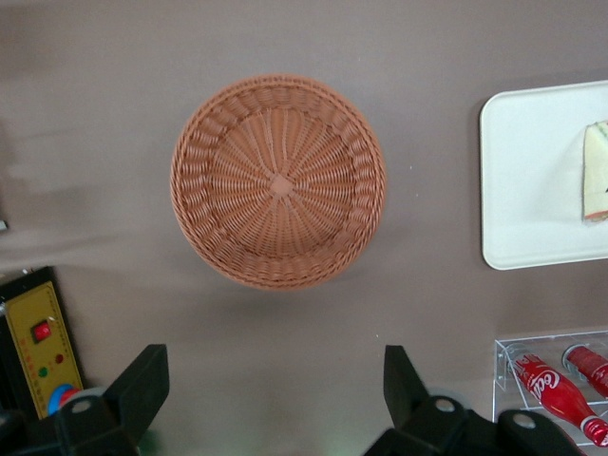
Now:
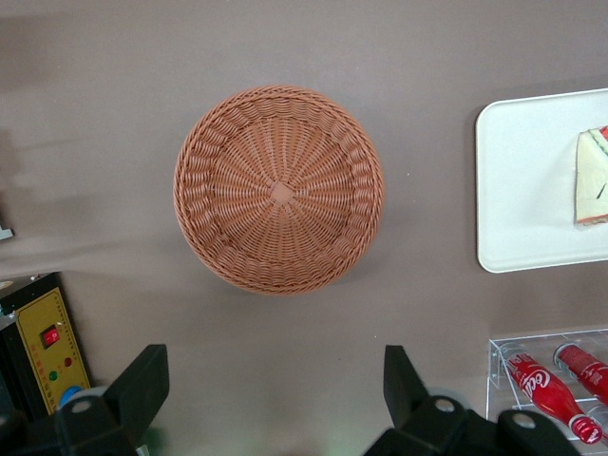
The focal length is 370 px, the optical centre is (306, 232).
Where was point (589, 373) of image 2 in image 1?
[600, 375]
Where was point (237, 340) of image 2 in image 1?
[234, 338]
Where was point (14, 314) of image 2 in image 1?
[4, 307]
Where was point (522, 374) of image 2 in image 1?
[529, 375]
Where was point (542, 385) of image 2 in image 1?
[552, 386]
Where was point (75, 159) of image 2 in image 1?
[71, 150]
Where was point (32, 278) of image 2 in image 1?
[25, 271]
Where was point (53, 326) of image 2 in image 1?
[45, 321]
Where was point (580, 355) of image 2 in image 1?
[590, 357]
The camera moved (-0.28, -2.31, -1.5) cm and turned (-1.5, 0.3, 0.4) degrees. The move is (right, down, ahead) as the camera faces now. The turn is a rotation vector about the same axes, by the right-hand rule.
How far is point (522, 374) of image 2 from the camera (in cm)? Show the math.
Match in image 1: (529, 375)
Lens distortion: small
Corrected for the turn = (529, 375) rotated by (1.5, -0.3, -0.4) degrees = (525, 362)
Parallax in y = 362 - 374 = -12 px
Pixels from centre = 362 - 232 = 130 px
Depth = (focal length * move down - pixels from centre * move ahead) / parallax = (370 * (-2.31) - 130 * (-1.5)) / (-12) = (-854.7 - (-195)) / (-12) = -659.7 / (-12) = 55.0 cm
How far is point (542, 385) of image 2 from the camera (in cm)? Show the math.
Match in image 1: (552, 386)
Lens distortion: small
Corrected for the turn = (552, 386) rotated by (1.5, -0.3, -0.4) degrees = (548, 373)
Parallax in y = 373 - 385 = -12 px
Pixels from centre = 373 - 232 = 141 px
Depth = (focal length * move down - pixels from centre * move ahead) / parallax = (370 * (-2.31) - 141 * (-1.5)) / (-12) = (-854.7 - (-211.5)) / (-12) = -643.2 / (-12) = 53.6 cm
